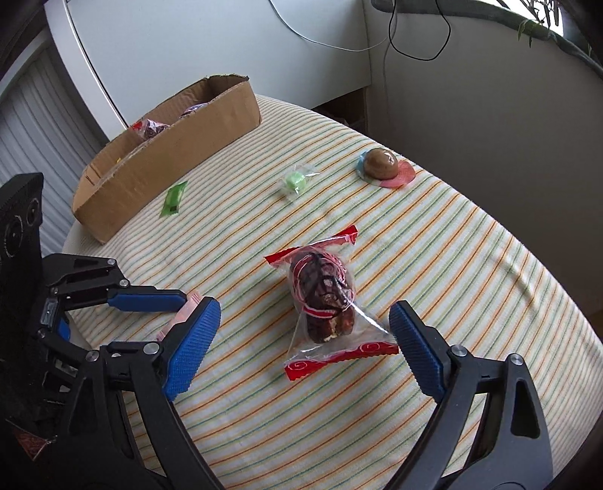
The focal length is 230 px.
1. Need the farther of point (x=184, y=188) and point (x=202, y=350) from the camera.
Point (x=184, y=188).
2. Tell me the distance from the viewpoint to point (x=210, y=384). Measure in cm.
11.4 cm.
3. Which of these is closer to the viewer: point (x=344, y=142) or point (x=417, y=298)?
Point (x=417, y=298).
4. Please determine how far apart point (x=344, y=142) and point (x=210, y=384) are. Measure in cm.
22.6 cm.
